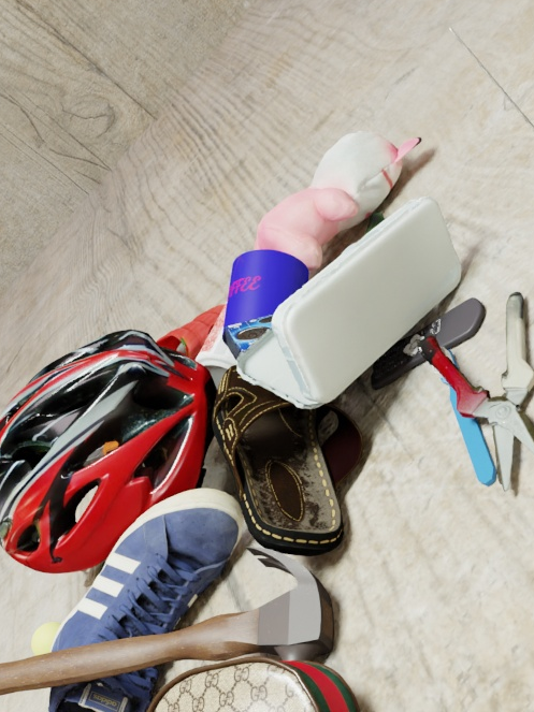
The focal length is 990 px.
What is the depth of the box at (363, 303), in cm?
85.4
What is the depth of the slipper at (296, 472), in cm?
83.3
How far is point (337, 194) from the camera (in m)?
1.07
